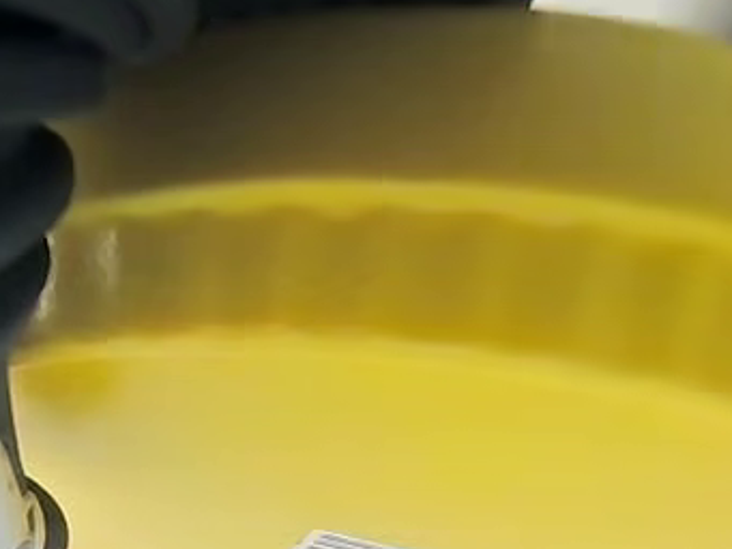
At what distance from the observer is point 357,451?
0.135 metres

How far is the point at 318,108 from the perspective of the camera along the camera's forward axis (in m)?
0.073

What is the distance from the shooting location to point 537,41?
0.077 m

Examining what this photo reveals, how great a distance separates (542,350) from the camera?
0.069 metres

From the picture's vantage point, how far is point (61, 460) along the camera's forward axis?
0.464 ft

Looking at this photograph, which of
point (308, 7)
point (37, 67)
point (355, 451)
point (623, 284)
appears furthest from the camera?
point (355, 451)

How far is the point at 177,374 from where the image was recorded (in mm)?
107

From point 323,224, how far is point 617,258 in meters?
0.027

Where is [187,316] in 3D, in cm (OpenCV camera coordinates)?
(-1.9, 0.4, 7.2)

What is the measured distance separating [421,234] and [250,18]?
3.8 centimetres

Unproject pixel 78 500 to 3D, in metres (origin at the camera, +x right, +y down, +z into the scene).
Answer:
(-0.074, 0.058, 0.160)

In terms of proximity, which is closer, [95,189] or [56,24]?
[56,24]

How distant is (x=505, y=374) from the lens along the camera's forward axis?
0.068m

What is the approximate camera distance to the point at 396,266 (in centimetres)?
6.9

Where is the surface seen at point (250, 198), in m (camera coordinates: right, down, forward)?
(-0.012, -0.008, 0.070)

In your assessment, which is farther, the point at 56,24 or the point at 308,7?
the point at 308,7

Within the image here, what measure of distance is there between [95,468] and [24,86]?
121mm

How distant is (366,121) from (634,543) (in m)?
0.123

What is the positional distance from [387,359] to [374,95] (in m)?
0.026

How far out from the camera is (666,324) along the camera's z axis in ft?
0.228

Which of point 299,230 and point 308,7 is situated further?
point 308,7

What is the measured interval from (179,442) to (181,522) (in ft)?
0.163

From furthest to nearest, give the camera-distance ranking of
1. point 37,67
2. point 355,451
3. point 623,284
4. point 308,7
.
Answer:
point 355,451
point 308,7
point 623,284
point 37,67
